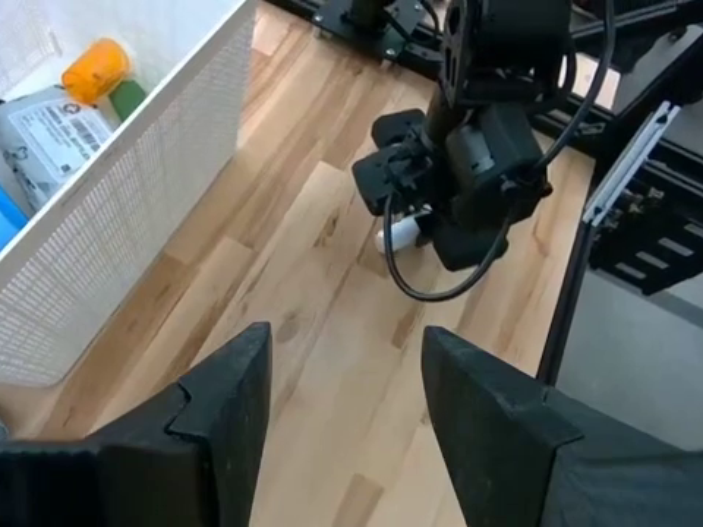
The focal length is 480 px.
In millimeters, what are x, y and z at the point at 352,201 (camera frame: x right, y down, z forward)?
(0, -73, 557)

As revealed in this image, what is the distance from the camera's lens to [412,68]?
661 mm

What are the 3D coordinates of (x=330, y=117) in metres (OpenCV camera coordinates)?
(-0.028, -0.185, 0.602)

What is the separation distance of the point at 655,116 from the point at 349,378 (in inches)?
18.27

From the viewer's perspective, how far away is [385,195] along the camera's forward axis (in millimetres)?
420

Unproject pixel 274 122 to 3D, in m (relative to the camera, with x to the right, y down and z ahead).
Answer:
(-0.096, -0.175, 0.581)

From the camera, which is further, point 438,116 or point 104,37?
point 104,37

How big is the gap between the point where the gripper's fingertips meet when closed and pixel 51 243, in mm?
245

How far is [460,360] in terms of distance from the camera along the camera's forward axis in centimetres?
8.8

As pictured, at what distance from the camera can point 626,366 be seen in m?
1.607

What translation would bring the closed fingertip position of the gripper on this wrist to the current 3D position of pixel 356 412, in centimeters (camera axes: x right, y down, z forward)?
(0.3, 12.4, 34.9)

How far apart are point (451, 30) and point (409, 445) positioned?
35.9cm

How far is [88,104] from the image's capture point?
0.484m

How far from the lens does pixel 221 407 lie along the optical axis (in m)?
0.066

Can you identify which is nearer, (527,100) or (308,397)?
(527,100)

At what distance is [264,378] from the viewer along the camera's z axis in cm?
9.2

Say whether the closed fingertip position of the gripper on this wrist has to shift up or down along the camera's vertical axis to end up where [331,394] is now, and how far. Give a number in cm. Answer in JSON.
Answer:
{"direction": "down", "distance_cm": 10.8}

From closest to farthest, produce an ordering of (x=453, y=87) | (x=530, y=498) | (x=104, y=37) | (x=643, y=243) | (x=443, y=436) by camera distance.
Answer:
(x=530, y=498) → (x=443, y=436) → (x=453, y=87) → (x=104, y=37) → (x=643, y=243)

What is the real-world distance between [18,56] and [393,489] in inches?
24.12

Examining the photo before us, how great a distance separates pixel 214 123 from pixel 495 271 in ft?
1.143

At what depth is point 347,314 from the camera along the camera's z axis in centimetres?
49.9

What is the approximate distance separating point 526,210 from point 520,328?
8.53 inches

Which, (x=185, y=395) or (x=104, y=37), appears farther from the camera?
(x=104, y=37)

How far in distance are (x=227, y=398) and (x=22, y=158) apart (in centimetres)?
49.0

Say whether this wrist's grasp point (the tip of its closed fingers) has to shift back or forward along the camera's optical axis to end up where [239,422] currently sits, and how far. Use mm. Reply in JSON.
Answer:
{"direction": "back", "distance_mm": 36}

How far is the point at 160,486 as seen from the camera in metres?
0.045

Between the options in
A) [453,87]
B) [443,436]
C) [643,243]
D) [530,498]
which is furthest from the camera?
[643,243]
